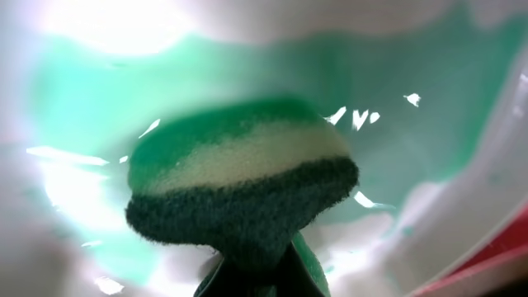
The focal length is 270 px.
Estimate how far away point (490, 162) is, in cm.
11.2
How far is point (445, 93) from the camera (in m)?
0.089
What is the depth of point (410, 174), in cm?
10.6
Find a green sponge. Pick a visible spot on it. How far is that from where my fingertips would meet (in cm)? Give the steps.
Where the fingertips would meet: pixel (261, 244), depth ≈ 9.5 cm
Green sponge: pixel (244, 167), depth ≈ 6.8 cm
Forward = object depth - fingertip depth = 6.8 - 9.5 = -2.7 cm
Right of the fingertips ≈ -0.4 cm
Down from the fingertips ≈ -2.9 cm
Distance = √(forward² + right² + down²) = √((-2.7)² + (-0.4)² + (-2.9)²) = 4.0 cm
